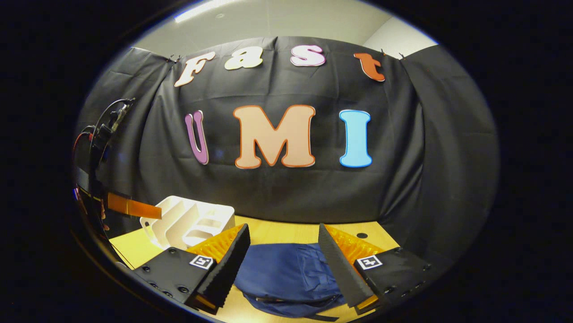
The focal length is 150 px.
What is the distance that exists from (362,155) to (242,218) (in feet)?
2.32

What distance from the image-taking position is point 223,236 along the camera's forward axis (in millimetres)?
114

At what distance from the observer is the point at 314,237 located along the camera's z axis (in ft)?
1.82

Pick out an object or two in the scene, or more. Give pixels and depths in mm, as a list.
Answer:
- table (273, 233): 577 mm
- bookshelf (187, 219): 390 mm
- schoolbag (286, 273): 296 mm

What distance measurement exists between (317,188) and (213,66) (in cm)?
86.7

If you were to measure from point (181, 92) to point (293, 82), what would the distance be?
55.8 cm

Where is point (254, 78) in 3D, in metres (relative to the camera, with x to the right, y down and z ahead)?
(-0.154, -0.468, 0.554)

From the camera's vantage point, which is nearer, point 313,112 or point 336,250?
point 336,250

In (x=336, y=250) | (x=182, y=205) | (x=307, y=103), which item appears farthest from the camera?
(x=307, y=103)

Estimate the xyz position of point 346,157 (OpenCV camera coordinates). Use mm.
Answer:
(270, -42, 609)

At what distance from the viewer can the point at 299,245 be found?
0.44m

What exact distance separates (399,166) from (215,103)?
998mm

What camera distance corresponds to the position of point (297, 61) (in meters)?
0.53

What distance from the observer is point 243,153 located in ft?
2.07

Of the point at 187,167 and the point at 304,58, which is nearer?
the point at 304,58

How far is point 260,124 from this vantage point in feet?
1.97

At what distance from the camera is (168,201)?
445mm

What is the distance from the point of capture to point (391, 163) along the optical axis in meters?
0.59
